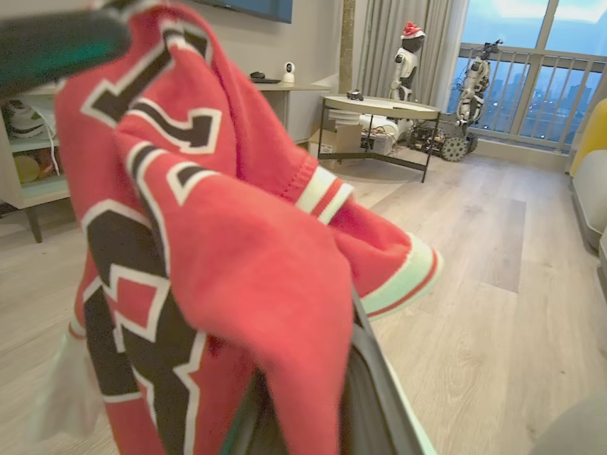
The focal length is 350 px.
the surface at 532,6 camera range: 3.0 m
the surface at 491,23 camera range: 3.2 m
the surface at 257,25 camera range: 2.3 m
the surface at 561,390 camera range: 0.8 m
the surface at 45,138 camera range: 1.3 m
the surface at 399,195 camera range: 2.0 m
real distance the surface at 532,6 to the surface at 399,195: 2.6 m
